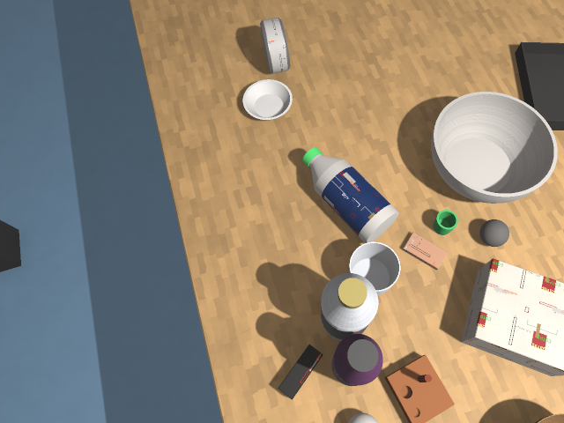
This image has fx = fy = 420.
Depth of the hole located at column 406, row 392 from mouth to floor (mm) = 8
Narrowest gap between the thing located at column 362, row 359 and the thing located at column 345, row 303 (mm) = 4
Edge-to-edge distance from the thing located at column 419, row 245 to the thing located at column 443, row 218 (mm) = 20
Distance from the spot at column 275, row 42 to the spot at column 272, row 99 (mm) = 91
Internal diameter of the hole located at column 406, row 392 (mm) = 15
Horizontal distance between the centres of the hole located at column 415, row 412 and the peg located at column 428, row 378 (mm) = 39
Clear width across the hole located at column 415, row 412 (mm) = 11
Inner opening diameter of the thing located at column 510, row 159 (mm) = 166
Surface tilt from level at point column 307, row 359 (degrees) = 0
